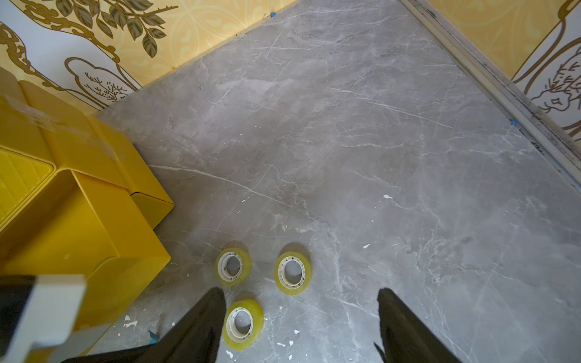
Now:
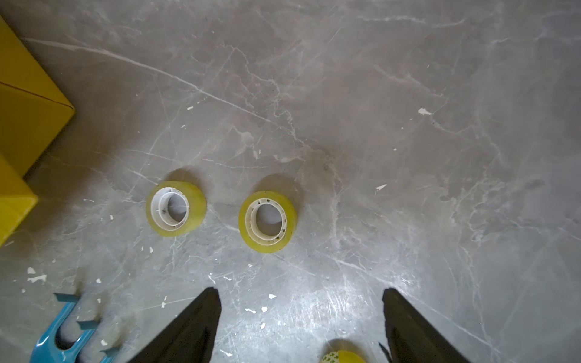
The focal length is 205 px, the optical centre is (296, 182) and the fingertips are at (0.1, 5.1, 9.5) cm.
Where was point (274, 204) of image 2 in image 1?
[297, 260]
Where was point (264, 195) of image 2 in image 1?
[290, 254]
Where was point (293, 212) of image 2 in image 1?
[309, 266]
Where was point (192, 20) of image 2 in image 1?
[247, 151]
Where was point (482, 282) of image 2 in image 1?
[446, 314]
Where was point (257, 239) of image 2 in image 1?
[286, 285]
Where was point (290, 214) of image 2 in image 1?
[307, 267]
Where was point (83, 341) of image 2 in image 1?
out of view
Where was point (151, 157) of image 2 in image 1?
[218, 232]
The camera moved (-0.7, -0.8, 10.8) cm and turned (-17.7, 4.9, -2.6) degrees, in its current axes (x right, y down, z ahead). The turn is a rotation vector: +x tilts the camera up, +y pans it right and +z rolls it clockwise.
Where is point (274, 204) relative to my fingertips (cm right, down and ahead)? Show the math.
Match in image 1: (297, 260)
Lens distortion: small, but non-square pixels can throw off triangulation
Estimated depth ≈ 16.9 cm
Right of the camera ≈ -1.8 cm
Down from the camera ≈ 1.6 cm
Offset = (right, down, depth) - fingertips = (-1.8, 1.6, 16.9) - (0.1, 5.1, 9.5) = (-1.9, -3.5, 7.4) cm
Between the fingers? no
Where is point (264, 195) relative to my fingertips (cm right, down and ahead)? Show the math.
Match in image 1: (290, 254)
Lens distortion: small
Without the rotation = (290, 254) rotated by (17.7, -4.9, 2.6) degrees = (271, 187)
Disparity in y = 187 - 195 = -8 px, too small to triangulate
Estimated depth ≈ 16.6 cm
Right of the camera ≈ -2.6 cm
Down from the camera ≈ 0.9 cm
Offset = (right, down, depth) - fingertips = (-2.6, 0.9, 16.6) - (0.1, 5.1, 9.5) = (-2.7, -4.2, 7.1) cm
Between the fingers? no
